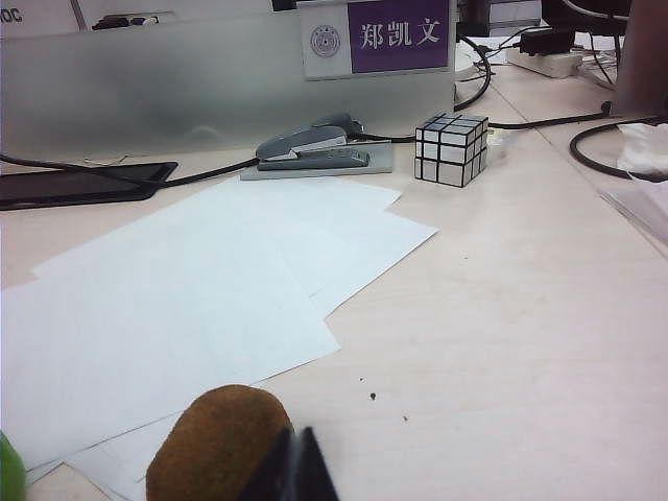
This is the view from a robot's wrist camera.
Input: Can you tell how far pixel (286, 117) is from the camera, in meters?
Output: The depth is 0.635 m.
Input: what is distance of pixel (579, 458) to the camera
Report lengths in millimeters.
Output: That's 232 mm.
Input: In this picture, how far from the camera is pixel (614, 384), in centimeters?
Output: Around 26.7 cm.
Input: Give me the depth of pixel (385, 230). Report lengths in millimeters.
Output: That's 433 mm.
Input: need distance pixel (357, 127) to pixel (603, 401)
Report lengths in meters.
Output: ~0.450 m
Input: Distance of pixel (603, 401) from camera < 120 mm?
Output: No.
